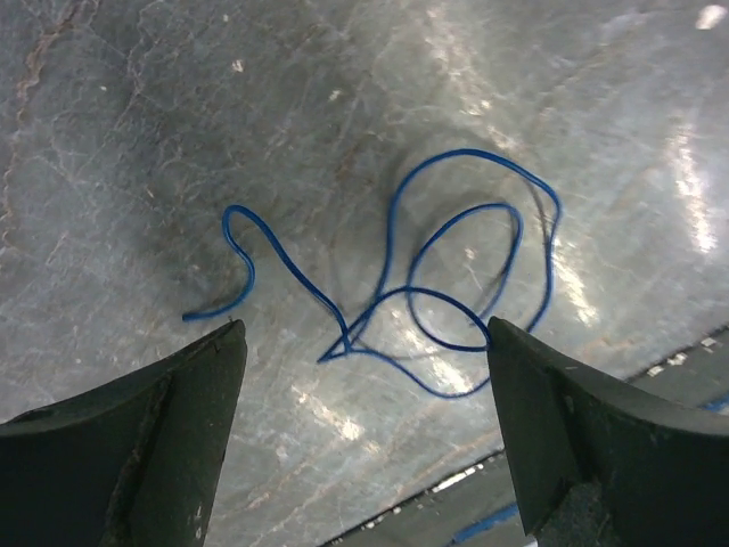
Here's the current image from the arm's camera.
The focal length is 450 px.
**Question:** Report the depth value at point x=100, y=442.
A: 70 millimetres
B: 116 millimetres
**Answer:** A

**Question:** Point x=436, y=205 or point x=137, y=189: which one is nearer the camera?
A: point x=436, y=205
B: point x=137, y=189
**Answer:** B

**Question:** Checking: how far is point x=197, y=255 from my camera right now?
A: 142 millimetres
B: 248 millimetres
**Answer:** A

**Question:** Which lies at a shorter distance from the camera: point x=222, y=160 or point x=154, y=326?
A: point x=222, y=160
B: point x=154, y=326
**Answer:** A

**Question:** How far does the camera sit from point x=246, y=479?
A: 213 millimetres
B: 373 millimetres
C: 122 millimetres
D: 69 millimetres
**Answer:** A

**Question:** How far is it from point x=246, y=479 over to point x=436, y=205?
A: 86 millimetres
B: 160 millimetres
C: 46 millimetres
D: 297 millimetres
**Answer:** B

